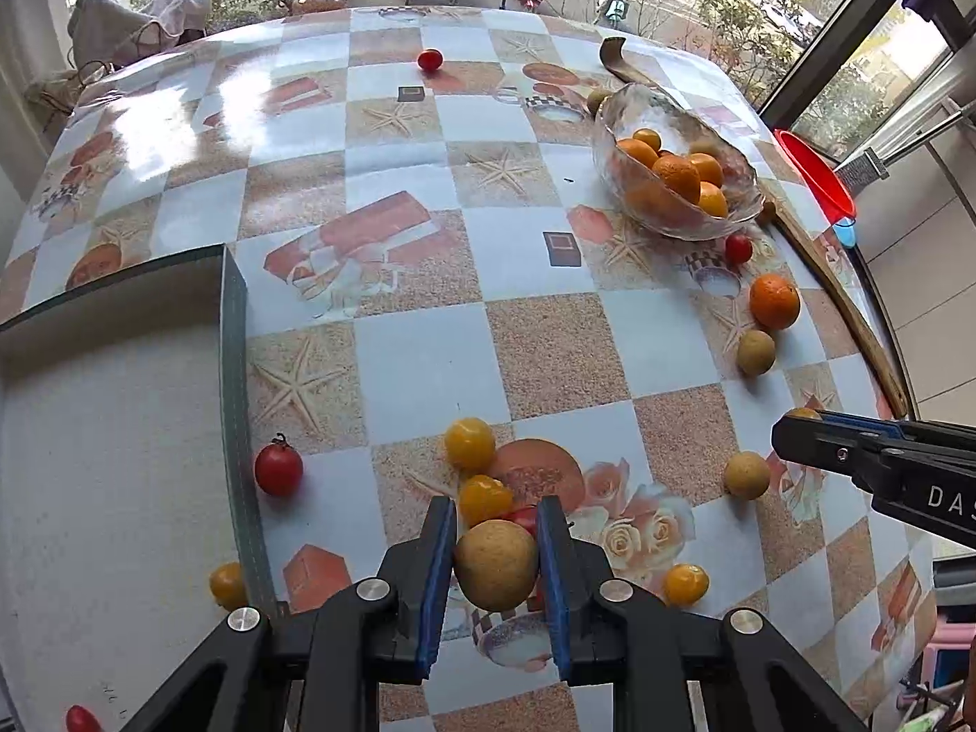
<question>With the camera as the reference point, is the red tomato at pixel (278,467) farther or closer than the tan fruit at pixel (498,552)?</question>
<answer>farther</answer>
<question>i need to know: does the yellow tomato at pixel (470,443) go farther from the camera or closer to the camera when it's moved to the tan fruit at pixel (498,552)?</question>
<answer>closer</answer>
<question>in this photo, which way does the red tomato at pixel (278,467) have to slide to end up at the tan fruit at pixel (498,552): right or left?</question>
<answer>right</answer>
